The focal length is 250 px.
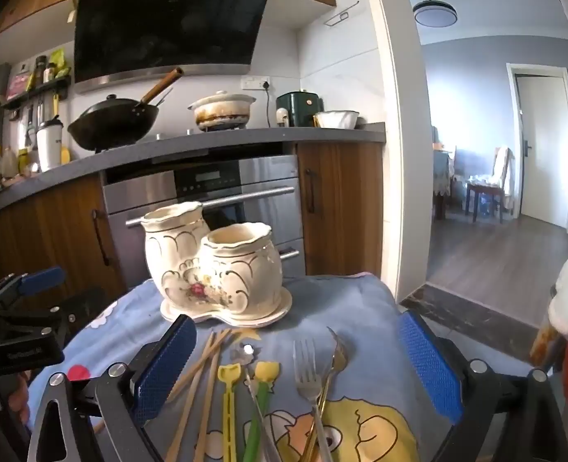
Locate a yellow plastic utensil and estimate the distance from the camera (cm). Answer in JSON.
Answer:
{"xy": [229, 421], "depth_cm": 16.6}

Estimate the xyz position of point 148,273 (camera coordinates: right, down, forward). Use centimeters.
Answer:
(-38.4, 11.5, 63.2)

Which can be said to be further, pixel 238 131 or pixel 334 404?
pixel 238 131

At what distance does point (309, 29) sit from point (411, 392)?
1.65 metres

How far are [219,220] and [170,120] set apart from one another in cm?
72.1

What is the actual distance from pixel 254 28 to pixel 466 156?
3110mm

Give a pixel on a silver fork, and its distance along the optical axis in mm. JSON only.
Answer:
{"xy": [309, 380], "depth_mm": 209}

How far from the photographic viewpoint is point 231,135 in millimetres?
652

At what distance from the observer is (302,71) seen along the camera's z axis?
1.31 metres

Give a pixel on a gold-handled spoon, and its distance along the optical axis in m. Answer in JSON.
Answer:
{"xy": [335, 368], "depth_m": 0.220}

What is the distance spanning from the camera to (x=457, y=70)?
2354 mm

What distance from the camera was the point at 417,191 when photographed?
1014 mm

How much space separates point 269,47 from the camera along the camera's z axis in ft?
3.94

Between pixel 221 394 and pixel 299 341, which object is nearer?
pixel 221 394

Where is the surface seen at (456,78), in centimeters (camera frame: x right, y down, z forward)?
(231.5, -216.1, 241.8)

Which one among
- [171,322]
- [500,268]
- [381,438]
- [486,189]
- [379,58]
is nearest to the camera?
[381,438]

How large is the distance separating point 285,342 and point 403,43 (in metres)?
1.22

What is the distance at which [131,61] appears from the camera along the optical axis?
2.652 feet

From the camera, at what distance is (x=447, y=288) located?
1.16 meters

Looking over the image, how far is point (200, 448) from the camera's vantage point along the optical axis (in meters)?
0.14
